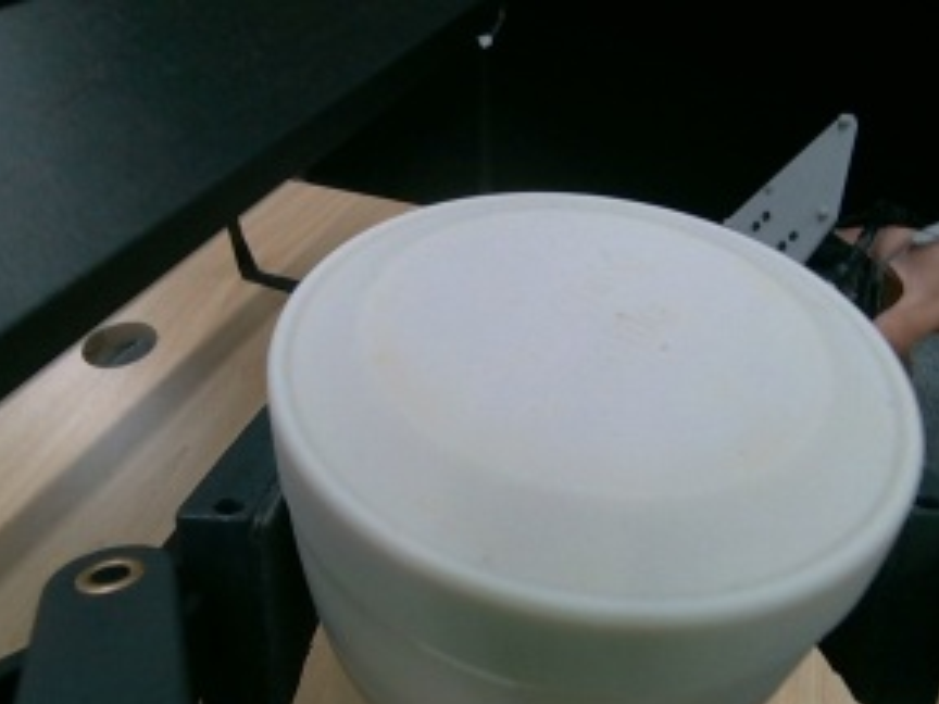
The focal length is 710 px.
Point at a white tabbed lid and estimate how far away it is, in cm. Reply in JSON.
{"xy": [591, 402], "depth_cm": 6.8}
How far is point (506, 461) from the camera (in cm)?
6.3
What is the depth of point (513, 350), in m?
0.07
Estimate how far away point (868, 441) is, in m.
0.07
